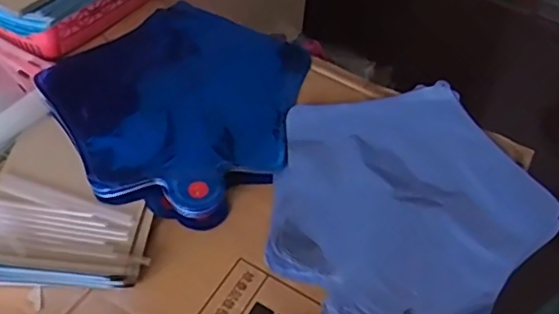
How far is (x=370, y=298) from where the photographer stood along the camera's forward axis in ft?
1.435

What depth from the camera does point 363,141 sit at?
0.543 metres

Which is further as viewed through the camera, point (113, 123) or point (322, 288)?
point (113, 123)

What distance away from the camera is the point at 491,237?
0.492 m

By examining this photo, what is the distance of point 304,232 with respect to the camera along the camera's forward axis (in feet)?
1.536

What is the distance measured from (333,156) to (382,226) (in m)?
0.080

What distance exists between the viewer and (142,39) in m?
0.627

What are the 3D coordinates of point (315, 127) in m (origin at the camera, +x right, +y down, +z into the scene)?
(0.033, -0.028, 0.546)

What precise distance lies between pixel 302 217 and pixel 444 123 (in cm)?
18.6

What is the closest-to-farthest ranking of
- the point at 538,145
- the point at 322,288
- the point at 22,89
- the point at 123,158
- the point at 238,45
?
the point at 322,288
the point at 123,158
the point at 22,89
the point at 238,45
the point at 538,145

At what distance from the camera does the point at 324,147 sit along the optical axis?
533 mm

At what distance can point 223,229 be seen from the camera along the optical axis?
0.483 meters

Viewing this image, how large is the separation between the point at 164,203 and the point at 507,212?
291 millimetres

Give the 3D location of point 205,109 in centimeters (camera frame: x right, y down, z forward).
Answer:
(-6.8, -4.5, 55.4)

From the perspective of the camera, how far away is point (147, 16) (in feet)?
2.144

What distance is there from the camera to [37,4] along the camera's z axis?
1.608ft

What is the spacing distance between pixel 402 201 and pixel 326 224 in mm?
77

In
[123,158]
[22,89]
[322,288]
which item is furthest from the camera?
[22,89]

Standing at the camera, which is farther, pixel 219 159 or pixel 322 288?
pixel 219 159

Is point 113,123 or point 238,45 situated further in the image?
point 238,45

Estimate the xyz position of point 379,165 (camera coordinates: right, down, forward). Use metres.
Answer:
(0.089, 0.008, 0.528)

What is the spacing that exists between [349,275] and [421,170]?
131 mm

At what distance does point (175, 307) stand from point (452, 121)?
0.314m
